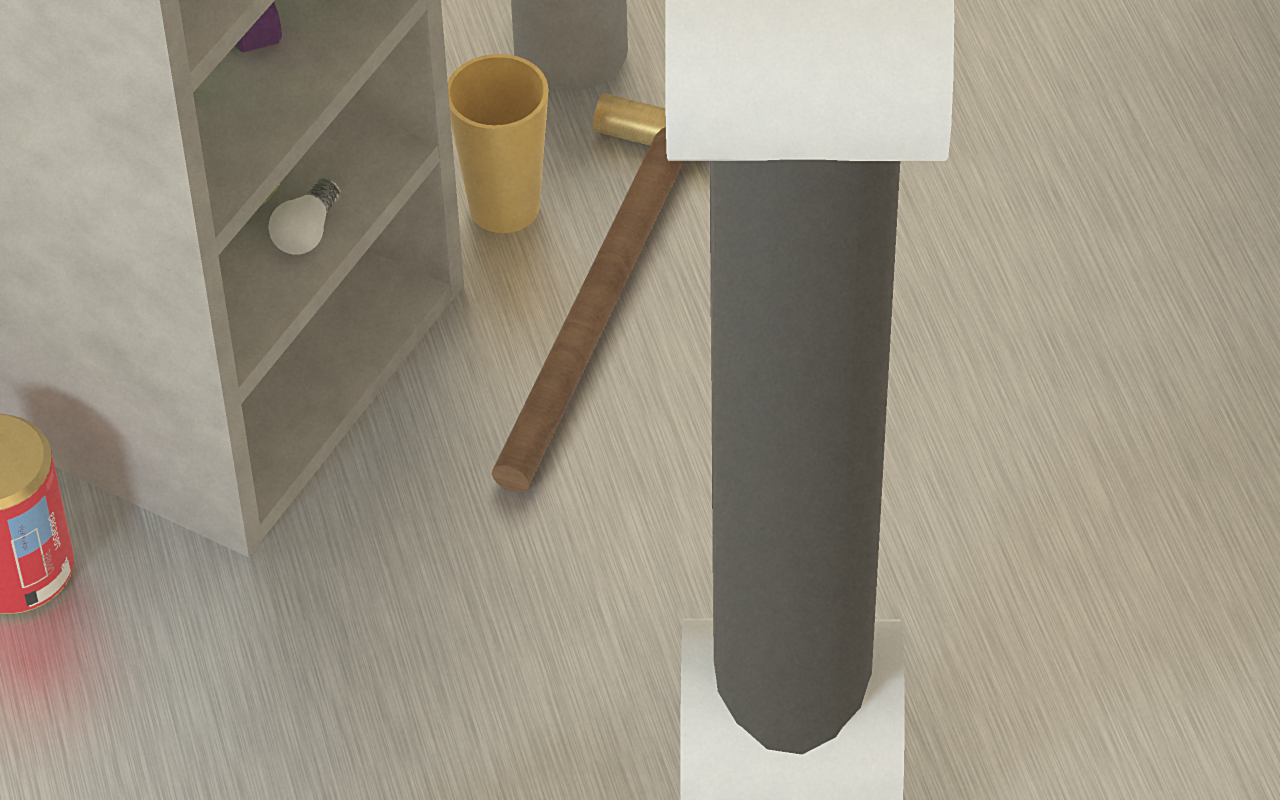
- the cup at (500, 138) camera range: 2.46 meters.
- the bulb at (303, 218) distance to camera: 2.32 meters.
- est. distance the cup at (500, 138) to the bulb at (303, 218): 0.19 meters.
- the hammer at (593, 289) depth from viewpoint: 2.48 meters.
- camera depth of the spot at (1125, 153): 2.58 meters.
- measured depth of the spot at (1210, 584): 2.36 meters.
- the spot at (284, 745) camera range: 2.29 meters.
